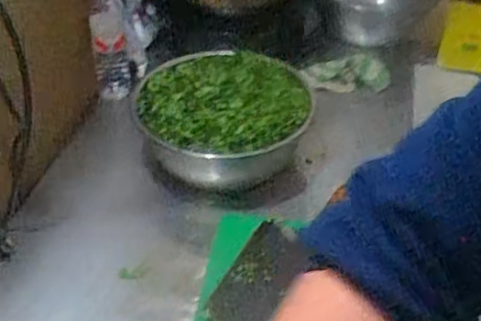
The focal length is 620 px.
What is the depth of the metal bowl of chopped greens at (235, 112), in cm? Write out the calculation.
Opposite edges: (132, 113), (314, 113)
Physical span ≈ 30.9 cm
Span in pixels = 314 - 132 = 182 px
Depth = focal length · physical span / span in pixels = 620 · 30.9 / 182 = 105.3 cm
